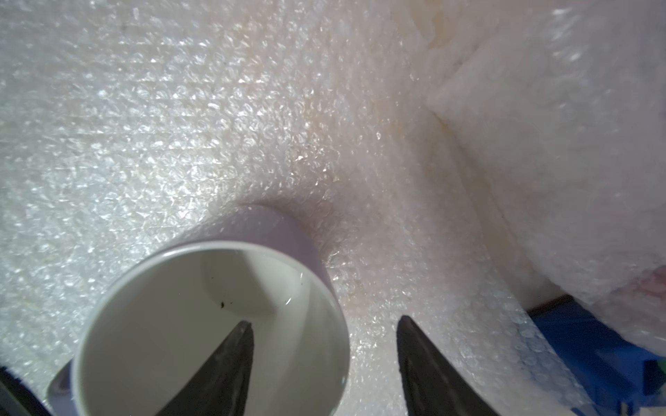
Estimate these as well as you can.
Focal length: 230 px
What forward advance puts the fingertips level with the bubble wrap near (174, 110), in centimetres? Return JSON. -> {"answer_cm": 8.6}
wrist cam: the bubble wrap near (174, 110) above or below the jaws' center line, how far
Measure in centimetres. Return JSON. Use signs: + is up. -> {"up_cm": 7.0}
